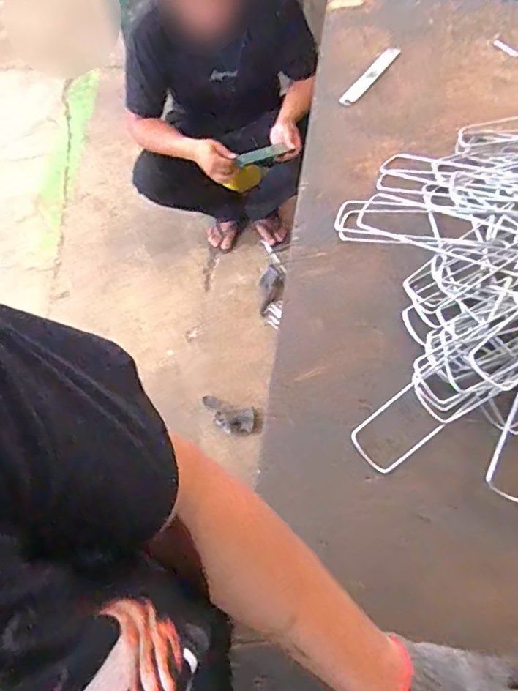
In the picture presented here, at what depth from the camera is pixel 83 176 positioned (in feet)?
6.69

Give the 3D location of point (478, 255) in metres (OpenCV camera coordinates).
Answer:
(0.279, -0.115, 0.639)

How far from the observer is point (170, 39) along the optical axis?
1.40 meters

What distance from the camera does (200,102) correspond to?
1.50 metres

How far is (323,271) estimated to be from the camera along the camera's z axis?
697mm

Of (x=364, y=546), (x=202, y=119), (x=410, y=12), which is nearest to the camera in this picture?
(x=364, y=546)

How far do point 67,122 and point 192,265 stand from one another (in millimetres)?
903

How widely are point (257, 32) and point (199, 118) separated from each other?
0.29m

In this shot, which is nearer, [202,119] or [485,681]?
[485,681]

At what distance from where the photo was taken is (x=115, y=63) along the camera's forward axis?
222.9 cm

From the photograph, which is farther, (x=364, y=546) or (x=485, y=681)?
(x=364, y=546)

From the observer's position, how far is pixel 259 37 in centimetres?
136.9

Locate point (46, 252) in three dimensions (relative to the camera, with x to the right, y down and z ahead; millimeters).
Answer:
(-809, -352, 1909)

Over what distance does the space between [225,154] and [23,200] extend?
103.9 cm

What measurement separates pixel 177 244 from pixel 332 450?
140.3 cm

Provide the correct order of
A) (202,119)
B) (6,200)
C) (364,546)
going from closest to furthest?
(364,546) < (202,119) < (6,200)

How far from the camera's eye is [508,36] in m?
0.90

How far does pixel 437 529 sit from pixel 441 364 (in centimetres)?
18.0

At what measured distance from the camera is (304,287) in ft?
2.26

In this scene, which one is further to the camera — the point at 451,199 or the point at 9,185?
the point at 9,185

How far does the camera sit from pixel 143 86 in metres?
1.51

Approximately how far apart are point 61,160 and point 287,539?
2.09 m

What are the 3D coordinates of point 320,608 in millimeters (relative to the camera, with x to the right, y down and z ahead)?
(45, 195, 372)
